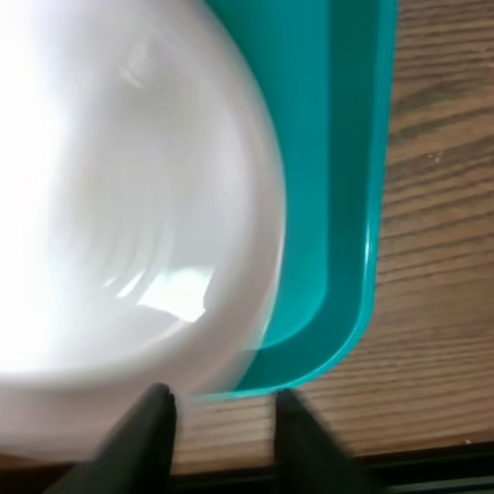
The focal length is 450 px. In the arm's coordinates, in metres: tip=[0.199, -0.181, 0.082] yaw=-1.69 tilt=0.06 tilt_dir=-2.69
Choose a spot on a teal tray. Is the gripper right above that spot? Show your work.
Teal tray: pixel (316, 43)
Going straight down, the gripper lands at: (216, 234)
Error right in the image ≈ 0.032 m
Error up in the image ≈ 0.064 m
Image right, in the arm's axes = (cos(yaw), sin(yaw)) = (cos(-1.69), sin(-1.69)) = (-0.119, -0.993)
Image up, in the arm's axes = (-sin(yaw), cos(yaw)) = (0.993, -0.119)
Move = error right × image right + error up × image up = 0.032 × (-0.119, -0.993) + 0.064 × (0.993, -0.119) = (0.060, -0.039) m
Goal = tip + move = (0.199, -0.181) + (0.060, -0.039) = (0.259, -0.220) m
Length of the move = √(0.060² + (-0.039)²) = 0.072 m
Lined up (within 0.02 m)? 0.072 ≥ 0.02, so no
